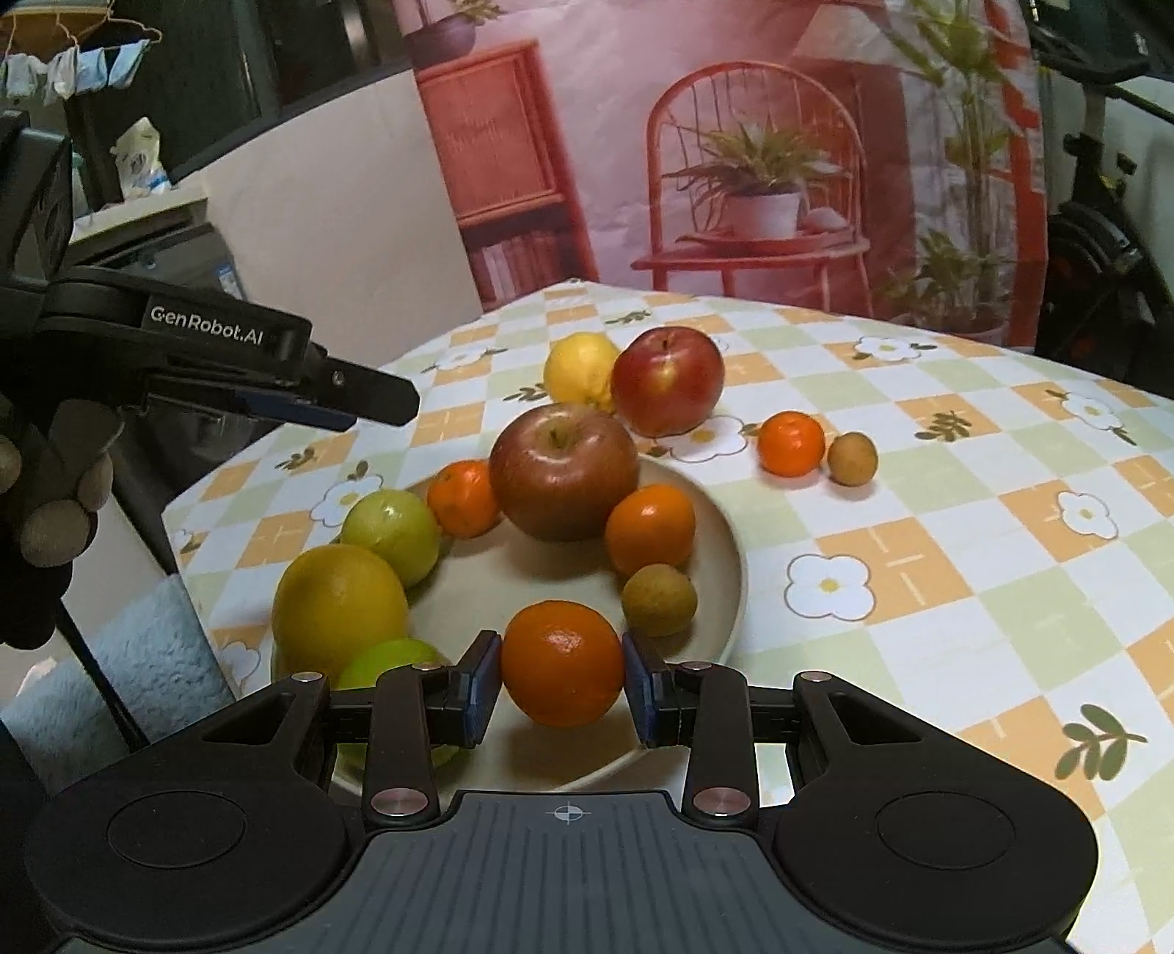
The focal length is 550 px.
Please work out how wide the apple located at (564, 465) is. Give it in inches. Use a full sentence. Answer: The apple located at (564, 465) is roughly 2.3 inches across.
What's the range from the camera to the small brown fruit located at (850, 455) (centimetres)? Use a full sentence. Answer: The range from the camera to the small brown fruit located at (850, 455) is 23.9 centimetres.
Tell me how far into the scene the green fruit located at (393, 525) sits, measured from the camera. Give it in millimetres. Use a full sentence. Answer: The green fruit located at (393, 525) appears at a camera distance of 236 millimetres.
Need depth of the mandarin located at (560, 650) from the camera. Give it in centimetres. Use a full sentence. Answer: The mandarin located at (560, 650) lies at roughly 13.3 centimetres from the camera.
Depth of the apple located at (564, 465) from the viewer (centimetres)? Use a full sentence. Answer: From the lens, the apple located at (564, 465) is about 22.4 centimetres away.
